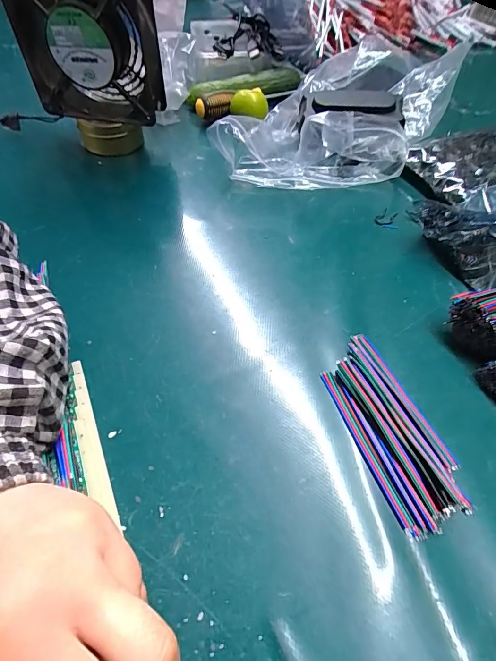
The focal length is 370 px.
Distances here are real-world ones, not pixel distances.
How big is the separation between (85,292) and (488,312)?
0.919 feet

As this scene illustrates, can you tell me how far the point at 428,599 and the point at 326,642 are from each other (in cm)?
5.1

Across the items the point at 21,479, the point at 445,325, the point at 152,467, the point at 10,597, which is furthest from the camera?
the point at 445,325

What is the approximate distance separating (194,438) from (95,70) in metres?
0.35

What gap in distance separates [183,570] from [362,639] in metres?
0.09

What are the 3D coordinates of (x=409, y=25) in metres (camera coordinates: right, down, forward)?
(0.248, -0.468, 0.567)

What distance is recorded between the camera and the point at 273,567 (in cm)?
17.9

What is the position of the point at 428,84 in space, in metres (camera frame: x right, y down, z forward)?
(0.201, -0.274, 0.411)

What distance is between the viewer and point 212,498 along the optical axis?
0.20 meters

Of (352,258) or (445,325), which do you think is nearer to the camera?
(445,325)

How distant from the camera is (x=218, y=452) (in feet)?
0.69

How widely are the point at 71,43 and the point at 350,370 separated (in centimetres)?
37.0

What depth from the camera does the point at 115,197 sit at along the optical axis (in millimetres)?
374

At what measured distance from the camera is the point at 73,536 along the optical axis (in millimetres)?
124

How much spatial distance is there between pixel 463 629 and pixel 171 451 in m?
0.16

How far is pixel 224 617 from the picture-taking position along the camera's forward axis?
0.549 feet

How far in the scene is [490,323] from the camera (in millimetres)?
228

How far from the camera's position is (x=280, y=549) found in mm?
184

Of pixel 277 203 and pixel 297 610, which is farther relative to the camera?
pixel 277 203

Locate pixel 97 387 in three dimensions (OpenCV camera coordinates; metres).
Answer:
(-0.096, 0.037, 0.236)

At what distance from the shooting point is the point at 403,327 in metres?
0.27

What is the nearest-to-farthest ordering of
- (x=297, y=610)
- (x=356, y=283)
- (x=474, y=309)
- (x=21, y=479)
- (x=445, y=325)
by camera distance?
(x=21, y=479), (x=297, y=610), (x=474, y=309), (x=445, y=325), (x=356, y=283)

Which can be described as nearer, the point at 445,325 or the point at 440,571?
the point at 440,571
